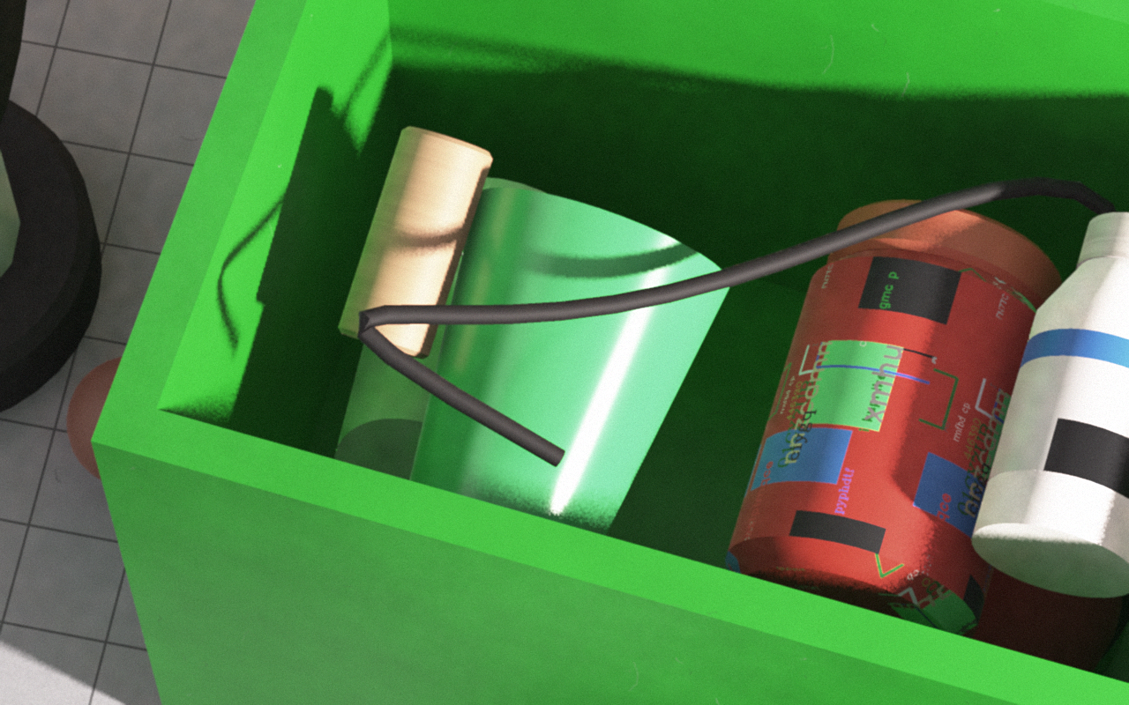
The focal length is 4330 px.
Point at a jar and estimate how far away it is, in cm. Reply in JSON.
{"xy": [894, 419], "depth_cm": 112.2}
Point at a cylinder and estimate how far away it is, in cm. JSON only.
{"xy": [417, 233], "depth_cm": 113.8}
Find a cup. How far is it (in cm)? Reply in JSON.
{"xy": [561, 364], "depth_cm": 112.4}
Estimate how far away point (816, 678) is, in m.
1.069
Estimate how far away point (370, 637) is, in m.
1.144
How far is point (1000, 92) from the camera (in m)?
1.171
